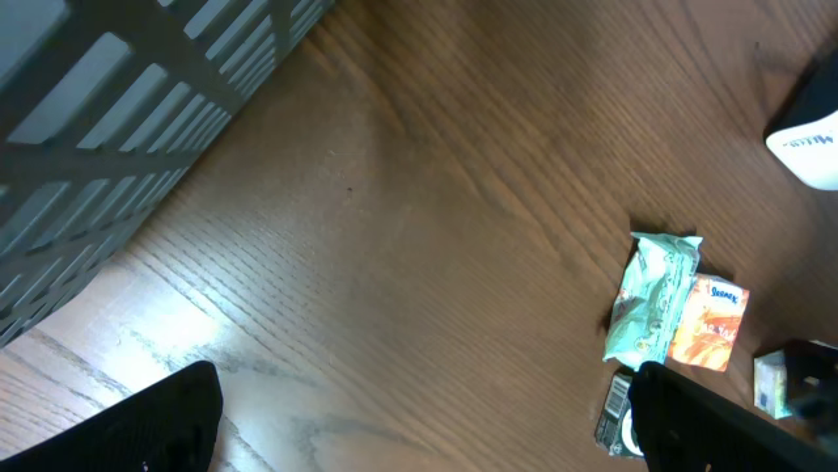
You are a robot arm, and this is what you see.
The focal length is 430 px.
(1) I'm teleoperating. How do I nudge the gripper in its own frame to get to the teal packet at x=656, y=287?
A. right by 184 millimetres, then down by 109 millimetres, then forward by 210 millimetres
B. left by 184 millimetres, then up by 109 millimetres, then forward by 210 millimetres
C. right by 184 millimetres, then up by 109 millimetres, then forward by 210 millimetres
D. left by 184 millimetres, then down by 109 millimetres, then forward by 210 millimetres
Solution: A. right by 184 millimetres, then down by 109 millimetres, then forward by 210 millimetres
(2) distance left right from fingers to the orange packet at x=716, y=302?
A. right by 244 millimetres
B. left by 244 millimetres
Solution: A. right by 244 millimetres
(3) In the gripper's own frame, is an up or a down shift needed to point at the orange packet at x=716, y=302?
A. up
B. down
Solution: B. down
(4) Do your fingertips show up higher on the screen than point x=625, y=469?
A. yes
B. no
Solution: A. yes
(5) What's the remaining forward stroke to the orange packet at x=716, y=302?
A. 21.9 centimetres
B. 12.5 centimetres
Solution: A. 21.9 centimetres
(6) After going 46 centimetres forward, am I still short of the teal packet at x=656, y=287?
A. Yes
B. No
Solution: B. No
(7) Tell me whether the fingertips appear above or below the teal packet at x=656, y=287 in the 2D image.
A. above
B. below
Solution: B. below
